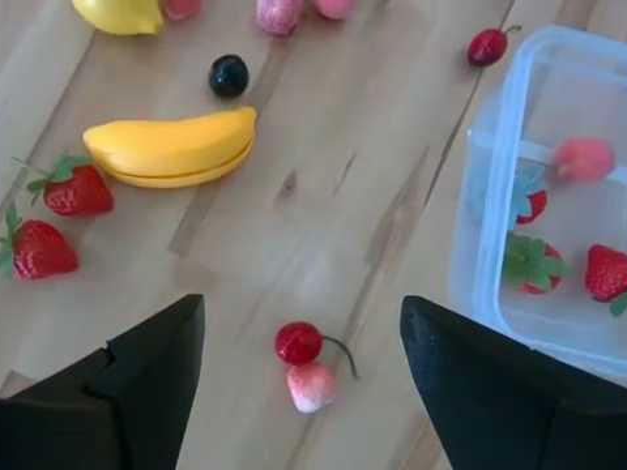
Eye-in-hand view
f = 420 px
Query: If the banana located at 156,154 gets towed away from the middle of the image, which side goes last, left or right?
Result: Right
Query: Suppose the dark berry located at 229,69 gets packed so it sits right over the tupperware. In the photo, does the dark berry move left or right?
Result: Right
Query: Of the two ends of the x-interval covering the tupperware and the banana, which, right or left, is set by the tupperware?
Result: Right
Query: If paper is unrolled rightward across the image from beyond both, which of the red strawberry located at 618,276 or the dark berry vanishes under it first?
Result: The dark berry
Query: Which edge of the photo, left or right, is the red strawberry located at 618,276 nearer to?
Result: Right
